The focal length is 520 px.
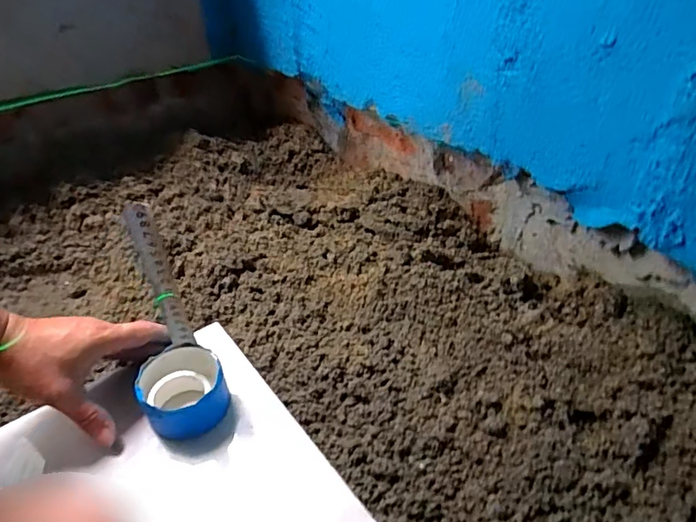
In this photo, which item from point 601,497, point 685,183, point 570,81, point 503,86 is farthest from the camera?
point 503,86

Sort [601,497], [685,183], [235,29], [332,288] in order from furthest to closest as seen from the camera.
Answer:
[235,29]
[332,288]
[685,183]
[601,497]

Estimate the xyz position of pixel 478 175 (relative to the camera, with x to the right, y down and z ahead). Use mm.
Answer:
(167, -109, 667)

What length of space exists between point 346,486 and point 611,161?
14.62 inches

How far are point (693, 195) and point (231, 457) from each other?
1.464 feet

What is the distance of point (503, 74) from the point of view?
0.539m

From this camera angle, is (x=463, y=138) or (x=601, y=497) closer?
(x=601, y=497)

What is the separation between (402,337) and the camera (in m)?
0.558

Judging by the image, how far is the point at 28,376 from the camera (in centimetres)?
42.0

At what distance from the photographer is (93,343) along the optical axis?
448mm

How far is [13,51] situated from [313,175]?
47.4 centimetres

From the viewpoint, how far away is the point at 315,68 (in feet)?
2.646

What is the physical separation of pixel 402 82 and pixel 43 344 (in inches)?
19.75

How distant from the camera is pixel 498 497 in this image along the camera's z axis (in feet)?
1.332

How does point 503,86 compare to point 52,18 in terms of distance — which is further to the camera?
point 52,18

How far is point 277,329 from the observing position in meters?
0.566

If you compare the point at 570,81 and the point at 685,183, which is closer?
the point at 685,183

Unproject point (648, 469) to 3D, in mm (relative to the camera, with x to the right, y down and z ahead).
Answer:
(231, 161, 403)

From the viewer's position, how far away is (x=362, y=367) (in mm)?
515

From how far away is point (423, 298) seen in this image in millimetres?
563

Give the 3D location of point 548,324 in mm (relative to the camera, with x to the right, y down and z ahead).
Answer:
(185, 59, 483)

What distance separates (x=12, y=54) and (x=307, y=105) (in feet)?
1.494

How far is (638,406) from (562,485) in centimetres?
9.5
